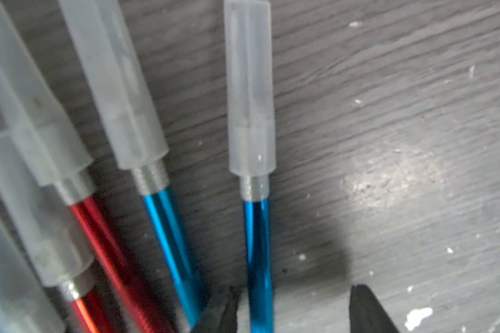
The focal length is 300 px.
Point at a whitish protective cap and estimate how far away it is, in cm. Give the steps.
Pixel: (91, 11)
Edge pixels: (88, 81), (139, 64)
Span in the image = √((139 - 88)² + (81 - 64)²) = 54 px
Physical span ≈ 1.2 cm
Distance = focal length · physical span / span in the image = 300 · 1.2 / 54 = 6.7 cm
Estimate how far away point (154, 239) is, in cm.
9.1
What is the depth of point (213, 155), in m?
0.086
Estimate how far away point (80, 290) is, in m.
0.086
